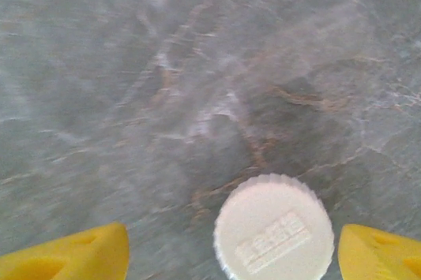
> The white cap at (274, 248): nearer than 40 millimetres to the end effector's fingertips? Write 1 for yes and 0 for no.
1
